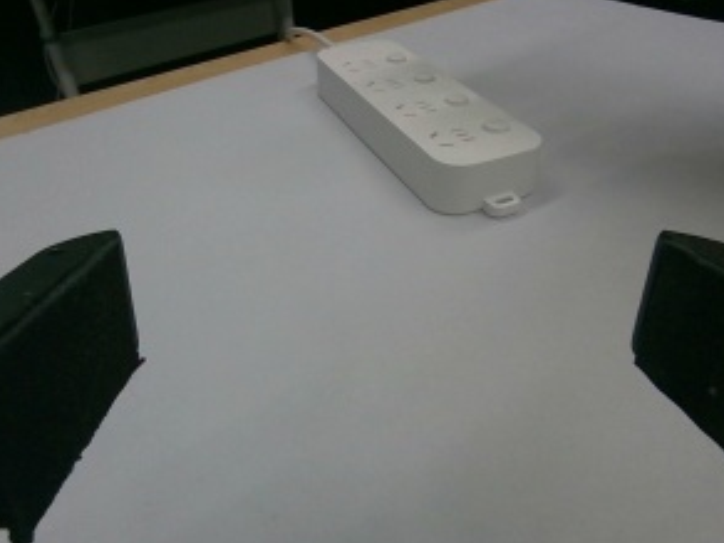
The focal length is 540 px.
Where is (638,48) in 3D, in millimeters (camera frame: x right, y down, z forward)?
(255, -206, 503)

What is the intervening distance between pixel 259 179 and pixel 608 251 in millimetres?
203

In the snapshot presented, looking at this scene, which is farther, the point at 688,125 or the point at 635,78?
the point at 635,78

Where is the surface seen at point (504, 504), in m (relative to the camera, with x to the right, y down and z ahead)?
(0.045, 0.074, 0.172)

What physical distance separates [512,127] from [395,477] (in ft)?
0.698

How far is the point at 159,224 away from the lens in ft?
0.980

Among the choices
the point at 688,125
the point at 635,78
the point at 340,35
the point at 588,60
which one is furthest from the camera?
the point at 340,35

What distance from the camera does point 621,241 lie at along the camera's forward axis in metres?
0.278

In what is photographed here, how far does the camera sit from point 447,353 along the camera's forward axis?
22.2cm

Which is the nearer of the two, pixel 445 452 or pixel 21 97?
pixel 445 452

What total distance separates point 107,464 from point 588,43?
533 millimetres

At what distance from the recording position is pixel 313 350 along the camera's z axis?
0.735 feet

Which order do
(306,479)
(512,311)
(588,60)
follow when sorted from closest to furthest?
(306,479)
(512,311)
(588,60)

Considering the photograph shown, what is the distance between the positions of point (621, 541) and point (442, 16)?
22.51 inches

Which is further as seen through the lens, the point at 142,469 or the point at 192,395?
the point at 192,395

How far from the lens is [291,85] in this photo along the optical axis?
453mm

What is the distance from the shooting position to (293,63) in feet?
1.628

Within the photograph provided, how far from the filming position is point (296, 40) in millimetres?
564

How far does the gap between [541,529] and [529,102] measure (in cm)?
33.1

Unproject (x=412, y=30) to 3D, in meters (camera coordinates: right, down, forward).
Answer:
(0.053, -0.251, 0.562)

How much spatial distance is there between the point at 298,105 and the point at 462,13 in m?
0.297

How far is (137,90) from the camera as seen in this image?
475 millimetres

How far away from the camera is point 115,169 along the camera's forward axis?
13.74 inches
